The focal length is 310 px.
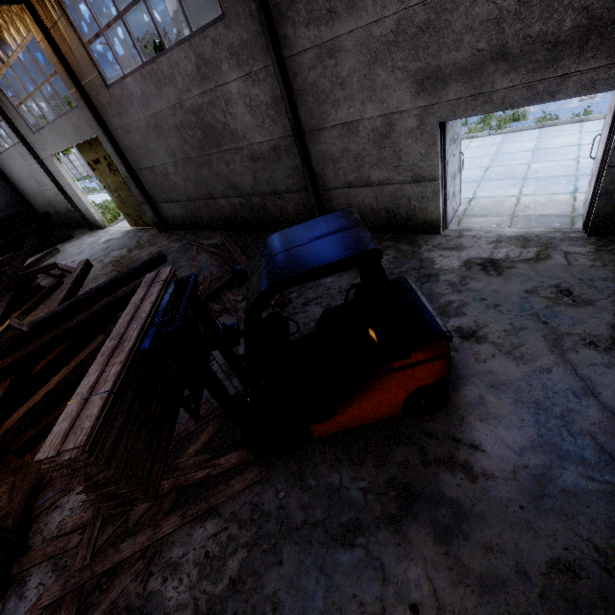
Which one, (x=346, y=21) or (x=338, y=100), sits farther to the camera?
(x=338, y=100)

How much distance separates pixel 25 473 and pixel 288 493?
4187 millimetres

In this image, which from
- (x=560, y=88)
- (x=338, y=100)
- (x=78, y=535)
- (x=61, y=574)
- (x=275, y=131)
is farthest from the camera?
(x=275, y=131)

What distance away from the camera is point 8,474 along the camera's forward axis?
16.5 ft

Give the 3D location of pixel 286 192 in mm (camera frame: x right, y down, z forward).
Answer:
(-558, -3101, 8305)

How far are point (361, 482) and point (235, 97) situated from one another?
822 centimetres

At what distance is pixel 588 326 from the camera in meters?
4.03

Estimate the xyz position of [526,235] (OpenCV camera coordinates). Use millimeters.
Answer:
(4152, -1360, 5840)

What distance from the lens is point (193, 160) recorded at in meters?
9.46

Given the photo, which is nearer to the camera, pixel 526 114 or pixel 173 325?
pixel 173 325

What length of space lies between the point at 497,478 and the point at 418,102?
227 inches

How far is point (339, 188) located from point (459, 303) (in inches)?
158

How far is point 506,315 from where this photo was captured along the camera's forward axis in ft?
14.9

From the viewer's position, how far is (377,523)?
3062 millimetres

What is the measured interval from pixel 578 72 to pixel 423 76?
2.09 meters

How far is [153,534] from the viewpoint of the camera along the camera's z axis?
3512 mm

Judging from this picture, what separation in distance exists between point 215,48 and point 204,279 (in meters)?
5.25

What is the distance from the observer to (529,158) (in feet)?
28.1

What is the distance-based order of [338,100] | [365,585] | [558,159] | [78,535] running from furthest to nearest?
[558,159] > [338,100] > [78,535] > [365,585]

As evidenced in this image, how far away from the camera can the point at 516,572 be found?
8.30 feet

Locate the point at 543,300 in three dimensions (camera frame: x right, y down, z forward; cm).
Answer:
(350, -11, 457)

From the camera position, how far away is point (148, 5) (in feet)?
23.0
